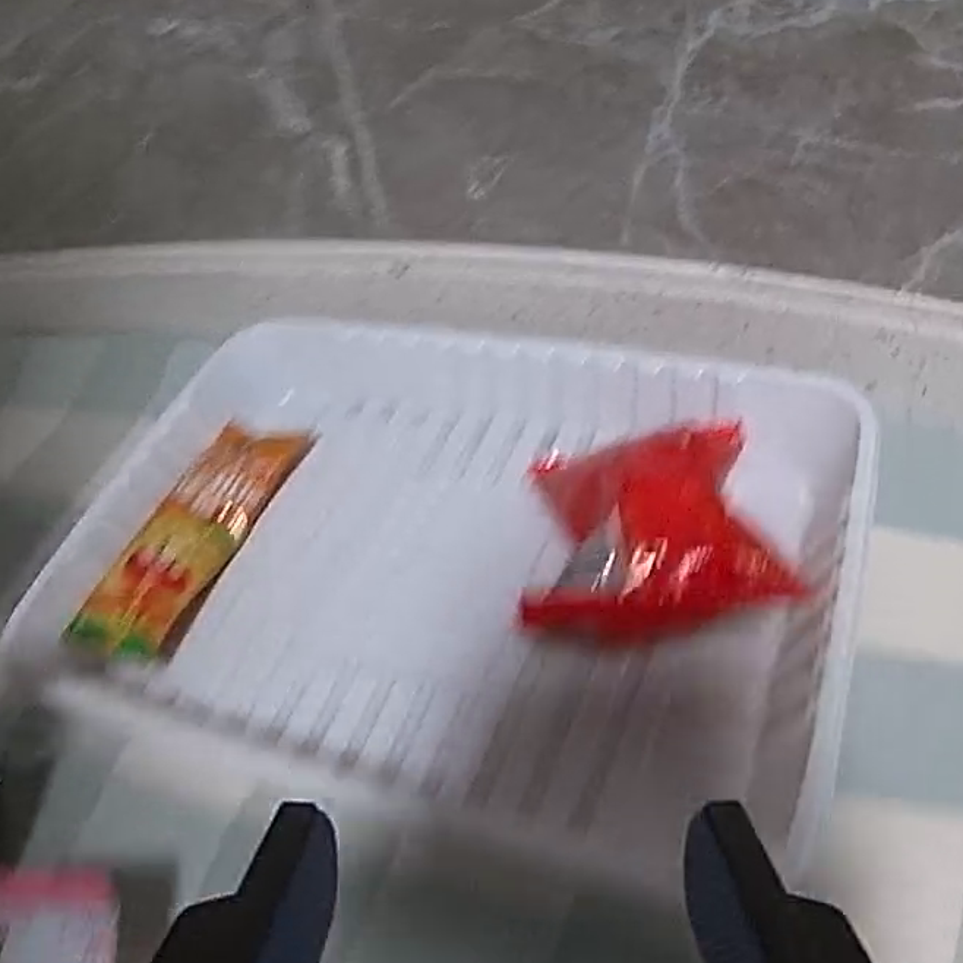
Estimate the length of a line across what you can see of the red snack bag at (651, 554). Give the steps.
Actual span ≈ 5.7 cm
Endpoints: (625, 441), (670, 634)
Apparent span = sqrt((670 - 625)^2 + (634 - 441)^2) = 198 px
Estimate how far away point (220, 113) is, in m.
0.32
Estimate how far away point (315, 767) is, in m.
0.27
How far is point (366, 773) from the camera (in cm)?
26.5
